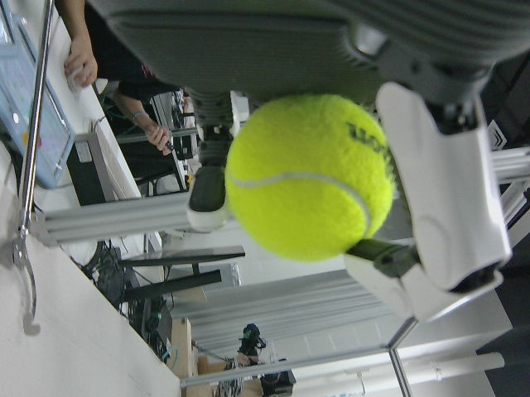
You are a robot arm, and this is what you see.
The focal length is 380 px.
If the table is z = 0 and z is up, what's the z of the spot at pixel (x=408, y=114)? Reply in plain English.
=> Relative to the table, the height of the spot at pixel (x=408, y=114) is 35.9 centimeters.
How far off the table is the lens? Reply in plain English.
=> The lens's height over the table is 31.8 centimeters.
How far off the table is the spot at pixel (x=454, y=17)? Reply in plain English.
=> Relative to the table, the height of the spot at pixel (x=454, y=17) is 35.8 centimeters.
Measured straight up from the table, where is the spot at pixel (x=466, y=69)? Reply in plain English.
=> Relative to the table, the height of the spot at pixel (x=466, y=69) is 36.5 centimeters.
